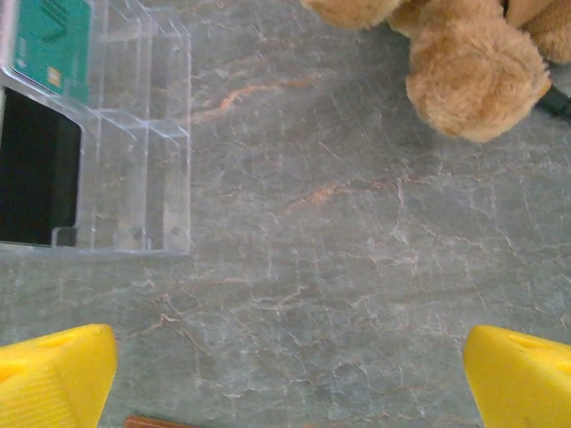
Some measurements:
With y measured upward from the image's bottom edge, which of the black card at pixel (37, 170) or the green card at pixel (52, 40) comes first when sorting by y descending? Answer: The green card.
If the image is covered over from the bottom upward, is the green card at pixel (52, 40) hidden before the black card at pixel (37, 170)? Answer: No.
